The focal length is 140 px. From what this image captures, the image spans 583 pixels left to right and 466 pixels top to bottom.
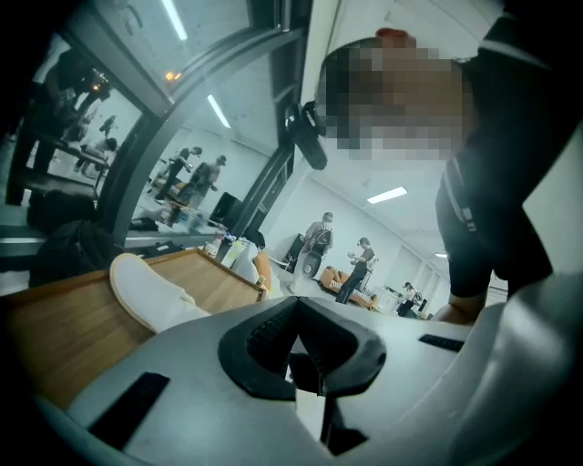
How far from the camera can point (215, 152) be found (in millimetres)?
4163

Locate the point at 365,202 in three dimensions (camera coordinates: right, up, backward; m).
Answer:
(2.161, 0.928, -3.824)

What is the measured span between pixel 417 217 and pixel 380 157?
201.6 cm

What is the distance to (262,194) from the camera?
2053 mm

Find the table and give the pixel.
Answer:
[64, 338]

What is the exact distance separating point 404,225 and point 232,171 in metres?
5.807

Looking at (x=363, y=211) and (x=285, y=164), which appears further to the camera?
(x=363, y=211)

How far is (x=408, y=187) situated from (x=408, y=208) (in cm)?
85.2

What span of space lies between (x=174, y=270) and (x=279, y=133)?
2.131 meters

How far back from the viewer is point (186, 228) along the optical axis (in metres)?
1.244

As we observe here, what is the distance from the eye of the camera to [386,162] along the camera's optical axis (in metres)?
2.074

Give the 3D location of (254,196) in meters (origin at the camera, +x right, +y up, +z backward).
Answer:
(-0.609, 0.572, -2.030)

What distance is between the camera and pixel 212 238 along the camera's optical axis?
1.358m

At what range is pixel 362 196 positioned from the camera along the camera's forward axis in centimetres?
365.6

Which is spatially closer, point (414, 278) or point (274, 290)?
point (274, 290)

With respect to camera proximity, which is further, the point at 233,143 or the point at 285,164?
the point at 233,143

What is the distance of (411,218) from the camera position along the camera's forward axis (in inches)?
120.90

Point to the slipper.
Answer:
(150, 296)

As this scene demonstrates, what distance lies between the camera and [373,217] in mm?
4222
